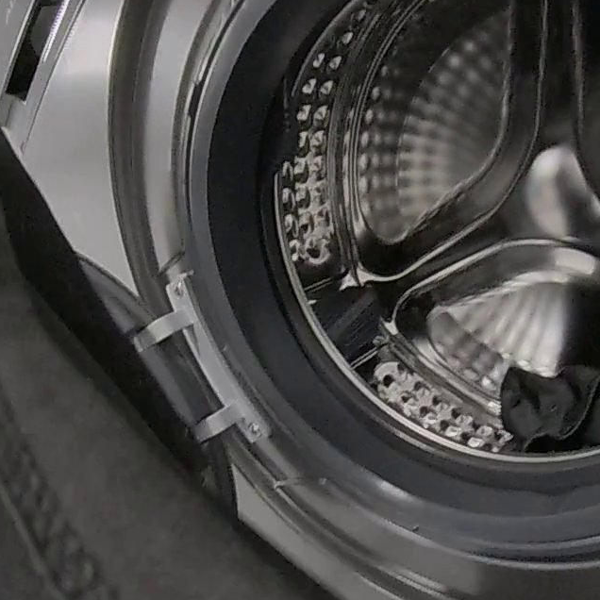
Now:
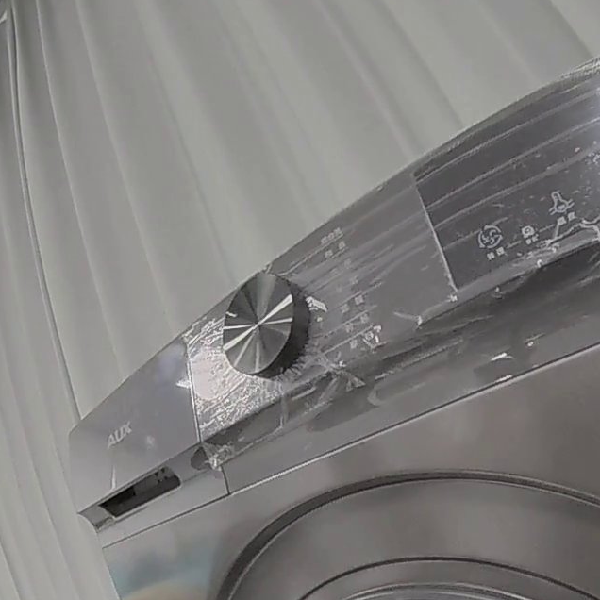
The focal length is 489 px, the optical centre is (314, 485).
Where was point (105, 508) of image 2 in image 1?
[11, 93]
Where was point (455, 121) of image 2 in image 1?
out of view
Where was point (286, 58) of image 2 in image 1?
out of view
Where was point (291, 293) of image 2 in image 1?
out of view
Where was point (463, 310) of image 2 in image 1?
out of view
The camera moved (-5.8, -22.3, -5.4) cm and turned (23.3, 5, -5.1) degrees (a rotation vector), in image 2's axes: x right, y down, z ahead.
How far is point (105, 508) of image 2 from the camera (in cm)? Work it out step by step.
Same point in image 1: (11, 93)
Lens distortion: too large to triangulate
Depth by eye ≈ 42.5 cm
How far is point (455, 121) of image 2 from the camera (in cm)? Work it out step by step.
Same point in image 1: out of view, so can't triangulate
Depth by eye ≈ 57.6 cm
